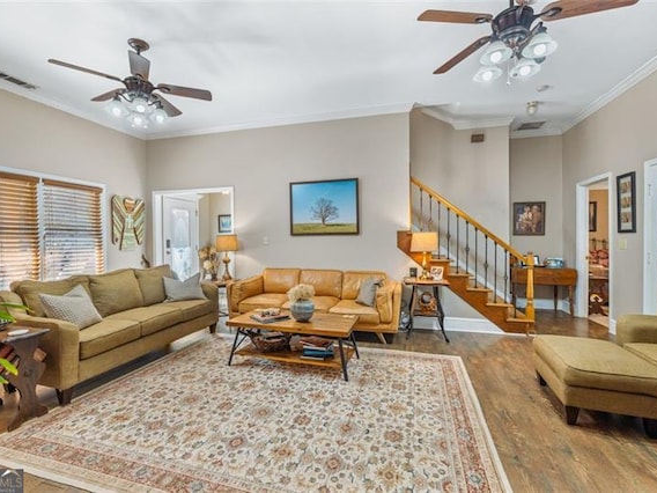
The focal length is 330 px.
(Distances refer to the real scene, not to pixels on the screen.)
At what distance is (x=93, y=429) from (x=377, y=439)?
1.89 meters

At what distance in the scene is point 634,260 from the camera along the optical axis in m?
4.00

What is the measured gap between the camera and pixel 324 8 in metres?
2.62

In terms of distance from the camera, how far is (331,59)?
338 centimetres

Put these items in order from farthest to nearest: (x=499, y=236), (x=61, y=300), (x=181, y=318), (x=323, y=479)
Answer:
(x=499, y=236)
(x=181, y=318)
(x=61, y=300)
(x=323, y=479)

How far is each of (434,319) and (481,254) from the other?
141 cm

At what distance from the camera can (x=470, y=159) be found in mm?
5304

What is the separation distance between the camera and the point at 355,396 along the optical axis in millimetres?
2657

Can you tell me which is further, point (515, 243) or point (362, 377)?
point (515, 243)

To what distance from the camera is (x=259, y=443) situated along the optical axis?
2.06 m

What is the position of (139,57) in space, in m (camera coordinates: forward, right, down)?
(2.81, -1.62, -1.61)

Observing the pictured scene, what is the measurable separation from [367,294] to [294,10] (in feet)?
9.80

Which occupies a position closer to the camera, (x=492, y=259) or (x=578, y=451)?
(x=578, y=451)

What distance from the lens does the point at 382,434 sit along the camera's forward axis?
2.16 meters

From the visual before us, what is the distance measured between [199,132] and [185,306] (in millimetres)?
3072

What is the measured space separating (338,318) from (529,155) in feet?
16.0

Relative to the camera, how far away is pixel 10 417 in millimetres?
2370

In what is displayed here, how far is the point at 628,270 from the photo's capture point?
4095 mm

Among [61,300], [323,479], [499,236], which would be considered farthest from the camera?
[499,236]

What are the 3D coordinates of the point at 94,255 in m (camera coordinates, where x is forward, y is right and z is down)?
(4.82, -3.44, 0.13)

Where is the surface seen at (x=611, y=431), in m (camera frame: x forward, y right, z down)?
(2.24, 1.86, 1.22)

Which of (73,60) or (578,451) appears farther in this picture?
(73,60)

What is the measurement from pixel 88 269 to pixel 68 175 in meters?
1.32
